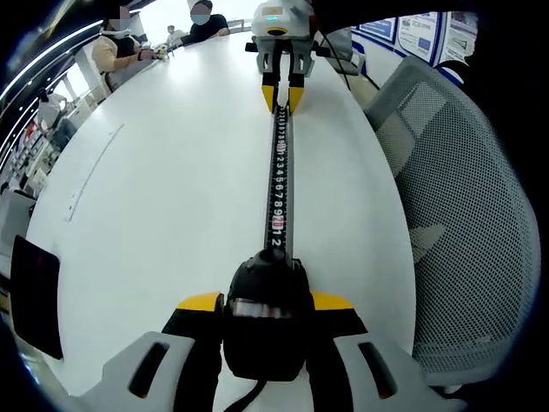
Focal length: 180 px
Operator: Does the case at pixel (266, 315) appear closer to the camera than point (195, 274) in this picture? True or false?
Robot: true
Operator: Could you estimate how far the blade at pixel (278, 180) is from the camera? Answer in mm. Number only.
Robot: 212
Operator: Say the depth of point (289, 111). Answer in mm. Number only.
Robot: 273
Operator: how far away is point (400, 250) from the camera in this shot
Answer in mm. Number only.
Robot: 170
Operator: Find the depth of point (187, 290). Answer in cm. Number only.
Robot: 15.5
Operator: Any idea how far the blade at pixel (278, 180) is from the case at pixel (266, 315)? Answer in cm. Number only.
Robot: 16.2
